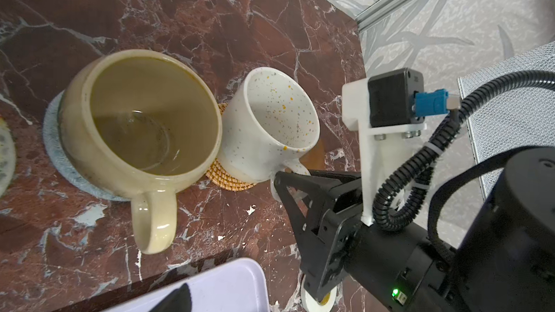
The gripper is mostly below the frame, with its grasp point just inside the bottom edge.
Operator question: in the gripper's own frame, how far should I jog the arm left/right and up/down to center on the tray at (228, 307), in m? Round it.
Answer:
The gripper should go 0.08 metres left and 0.16 metres down.
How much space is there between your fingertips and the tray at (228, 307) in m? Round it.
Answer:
Estimated at 0.21 metres.
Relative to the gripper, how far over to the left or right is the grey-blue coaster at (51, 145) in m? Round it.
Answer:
0.19 metres left or so.
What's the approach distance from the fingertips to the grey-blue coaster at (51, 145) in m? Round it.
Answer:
Close to 0.11 metres.
